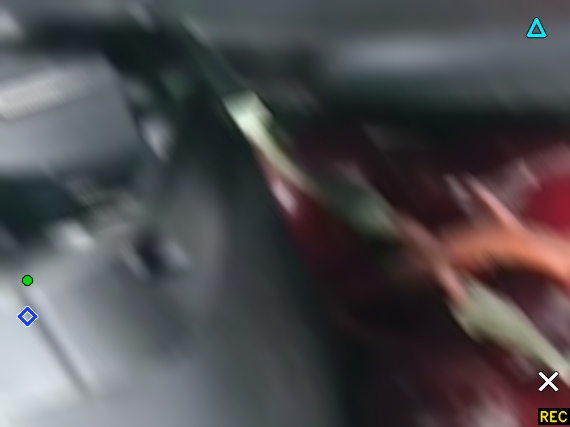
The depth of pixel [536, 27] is 4.8 cm.
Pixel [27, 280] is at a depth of 5.1 cm.
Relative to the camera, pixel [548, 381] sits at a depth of 8.0 cm.
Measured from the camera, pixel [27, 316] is 5.1 cm away.
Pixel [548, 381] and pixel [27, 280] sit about 6.7 cm from each other.
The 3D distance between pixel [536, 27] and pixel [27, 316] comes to 4.6 cm.
